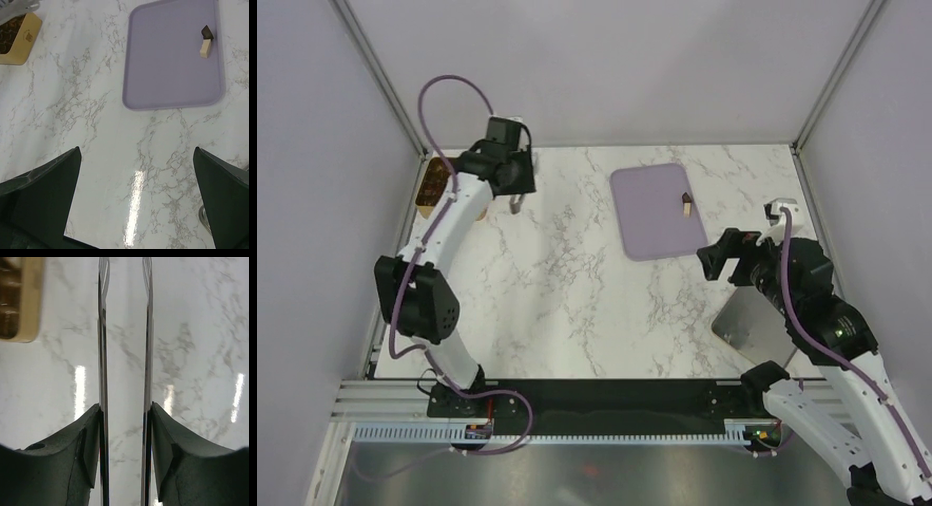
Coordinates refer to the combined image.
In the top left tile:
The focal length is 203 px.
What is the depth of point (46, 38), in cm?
66.0
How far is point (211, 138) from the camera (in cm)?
39.7
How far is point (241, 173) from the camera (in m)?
0.094
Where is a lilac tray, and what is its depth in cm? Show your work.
Location: (170, 67)
Edges: (126, 54), (220, 54)
Size in the image = 220 - 126 = 94 px
Real size ≈ 22.8 cm
Distance = focal length × real size / size in the image = 203 × 22.8 / 94 = 49.2 cm
